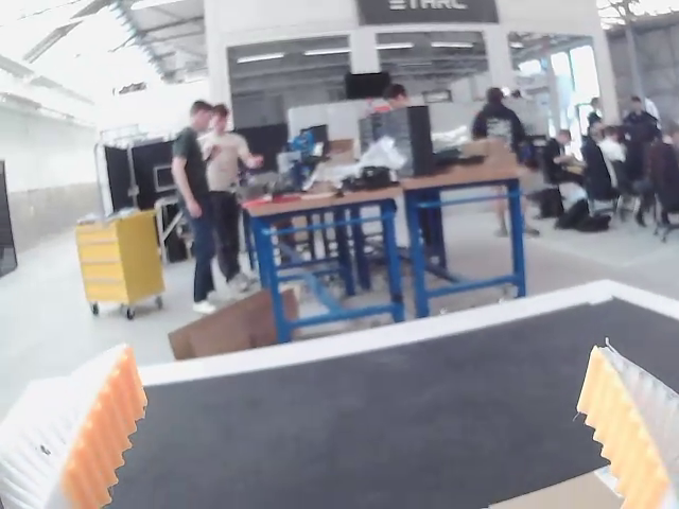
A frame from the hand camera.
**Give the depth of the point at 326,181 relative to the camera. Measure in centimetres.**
290.6

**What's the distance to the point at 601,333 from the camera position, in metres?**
0.929

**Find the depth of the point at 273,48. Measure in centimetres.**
582.8

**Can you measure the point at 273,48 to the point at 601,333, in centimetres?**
564.8

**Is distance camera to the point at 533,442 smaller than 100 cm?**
Yes

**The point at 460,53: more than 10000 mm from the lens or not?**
No

